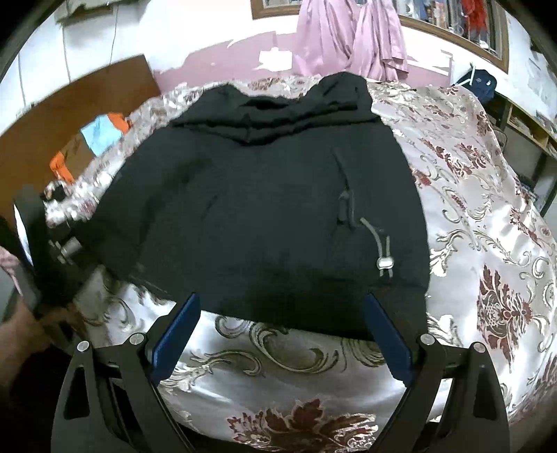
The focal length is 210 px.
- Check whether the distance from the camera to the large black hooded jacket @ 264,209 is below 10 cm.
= no
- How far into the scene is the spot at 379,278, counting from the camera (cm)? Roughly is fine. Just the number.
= 17
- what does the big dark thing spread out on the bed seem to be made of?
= soft fabric
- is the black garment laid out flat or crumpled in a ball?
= laid out flat
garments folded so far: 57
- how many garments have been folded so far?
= 57 garments
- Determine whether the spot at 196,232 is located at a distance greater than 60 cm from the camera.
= no
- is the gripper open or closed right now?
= open
